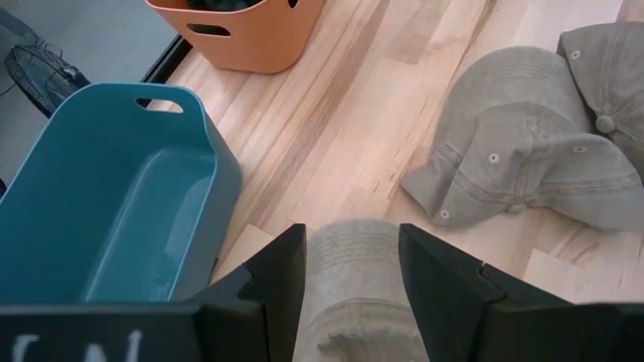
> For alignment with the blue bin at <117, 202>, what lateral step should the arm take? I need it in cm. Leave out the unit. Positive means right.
-27.2
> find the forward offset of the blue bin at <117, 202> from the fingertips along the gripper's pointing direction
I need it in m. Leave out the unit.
0.277
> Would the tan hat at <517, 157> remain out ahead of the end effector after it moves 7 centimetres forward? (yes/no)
yes
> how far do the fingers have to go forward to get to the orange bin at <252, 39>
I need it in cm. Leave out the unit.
31.5
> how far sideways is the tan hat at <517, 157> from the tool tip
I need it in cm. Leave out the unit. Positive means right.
14.9
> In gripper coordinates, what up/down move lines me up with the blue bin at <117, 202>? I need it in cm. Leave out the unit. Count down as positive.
10.5
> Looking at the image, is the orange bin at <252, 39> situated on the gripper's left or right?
left
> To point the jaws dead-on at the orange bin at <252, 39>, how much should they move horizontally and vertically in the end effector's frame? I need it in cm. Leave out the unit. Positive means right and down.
[-9.6, -8.5]
